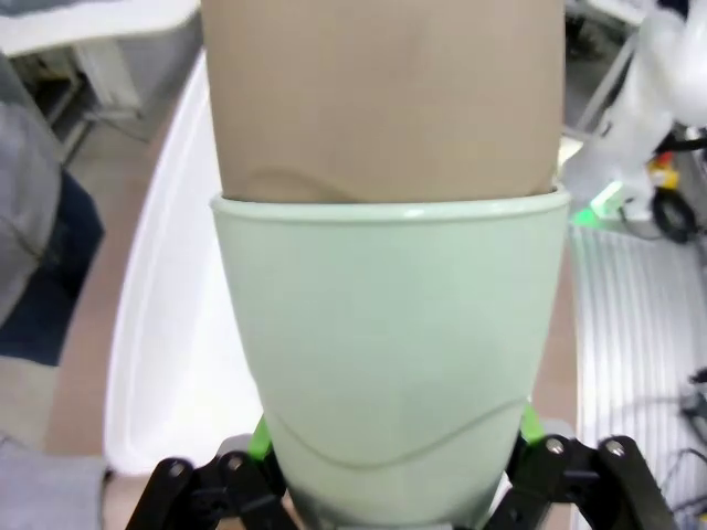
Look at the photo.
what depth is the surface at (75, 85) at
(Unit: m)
1.902 m
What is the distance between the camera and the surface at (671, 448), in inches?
19.4 in
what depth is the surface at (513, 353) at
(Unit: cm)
6.9 cm
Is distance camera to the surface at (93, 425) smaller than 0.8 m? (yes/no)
yes
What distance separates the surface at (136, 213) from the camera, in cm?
47.0 cm
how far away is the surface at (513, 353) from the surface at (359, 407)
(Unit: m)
0.030 m
